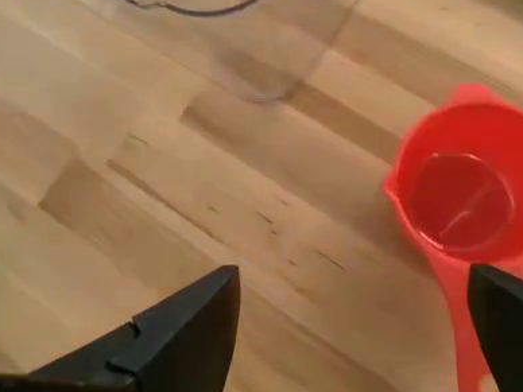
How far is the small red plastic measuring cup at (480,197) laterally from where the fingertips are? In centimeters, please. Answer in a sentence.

Lining my fingers up with the small red plastic measuring cup at (480,197) takes a sideways move of 8.1 centimeters right.

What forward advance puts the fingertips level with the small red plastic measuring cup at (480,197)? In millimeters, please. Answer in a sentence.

The along-axis distance from the fingertips to the small red plastic measuring cup at (480,197) works out to 135 millimeters.

